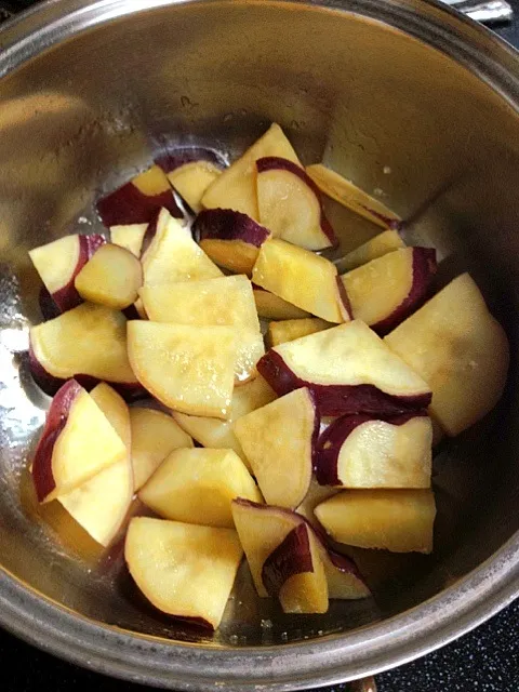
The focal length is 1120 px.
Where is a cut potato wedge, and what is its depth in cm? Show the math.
Location: (346, 372)
Edges: (264, 357), (428, 389)
Size in the image = √((428 − 264)² + (389 − 357)²) = 167 px
True size ≈ 5.2 cm
Depth = focal length × true size / size in the image = 1120 × 5.2 / 167 = 34.9 cm
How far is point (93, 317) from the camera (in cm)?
37.1
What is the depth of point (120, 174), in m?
0.410
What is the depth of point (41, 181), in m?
0.382
